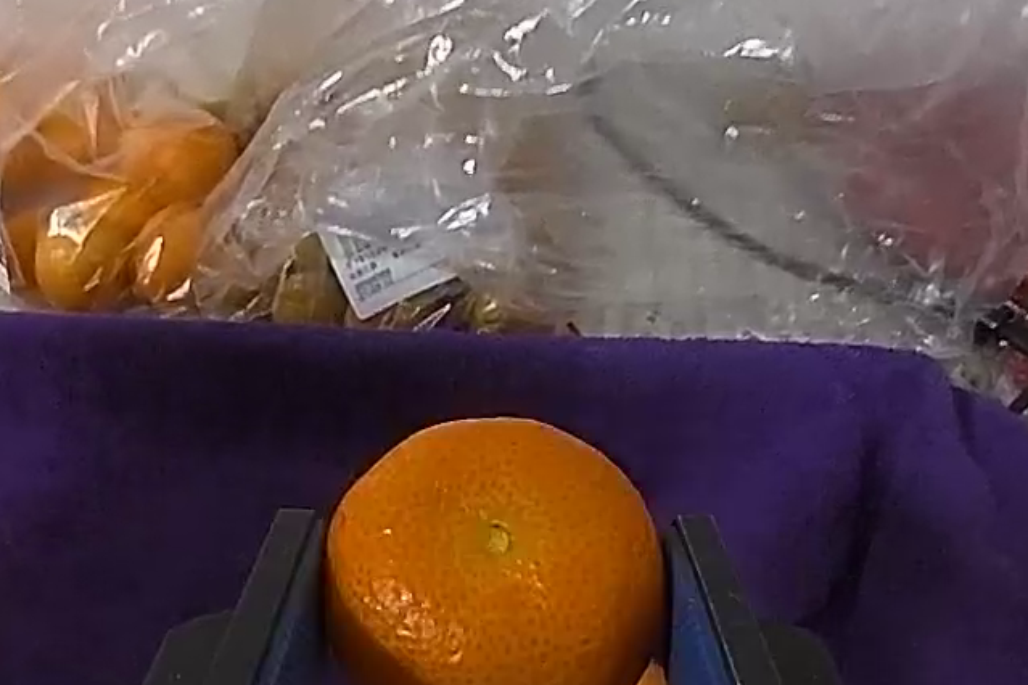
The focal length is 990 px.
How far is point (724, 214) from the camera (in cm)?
25.0
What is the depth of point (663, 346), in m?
0.23
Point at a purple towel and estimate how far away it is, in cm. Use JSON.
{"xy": [87, 475], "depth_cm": 25.6}
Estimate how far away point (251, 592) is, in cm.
9.7
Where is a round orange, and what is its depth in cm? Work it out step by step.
Position in the image: (489, 561)
Edge pixels: (325, 582), (663, 582)
Span in the image = 663 - 325 = 338 px
Physical span ≈ 3.7 cm
Distance from the camera = focal length × physical span / span in the image = 990 × 3.7 / 338 = 10.8 cm
